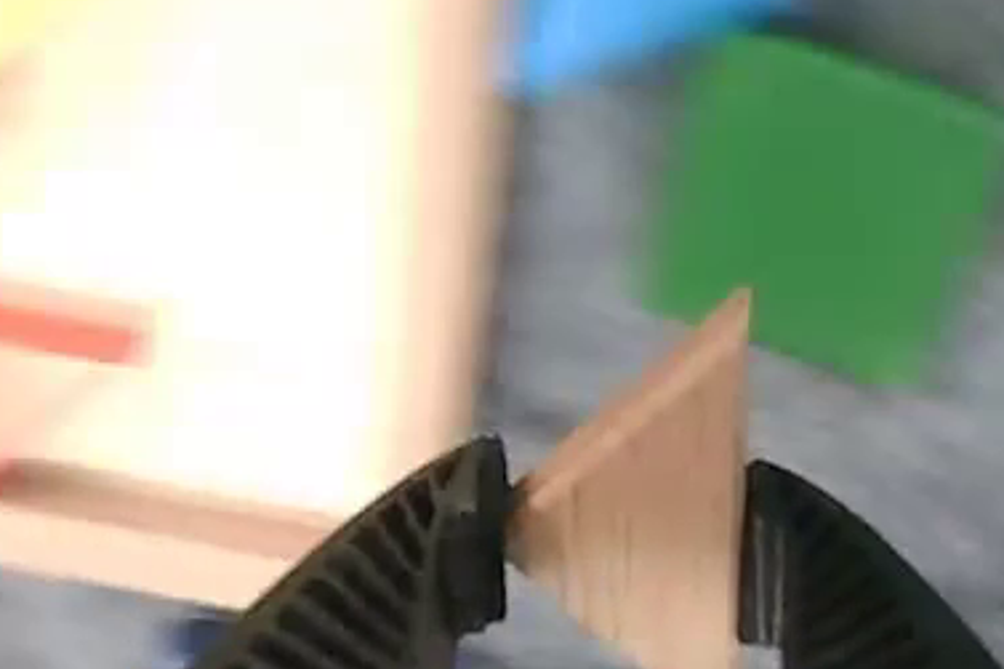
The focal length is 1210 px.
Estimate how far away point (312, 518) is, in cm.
16.3
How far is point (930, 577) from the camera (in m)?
0.17
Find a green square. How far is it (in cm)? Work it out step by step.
Pixel: (834, 185)
Endpoints: (678, 157), (971, 258)
Size in pixels = √((971 − 678)² + (258 − 157)²) = 310 px
Actual size ≈ 3.5 cm
Distance from the camera = focal length × actual size / size in pixels = 1210 × 3.5 / 310 = 13.7 cm
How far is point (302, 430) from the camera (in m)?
0.16
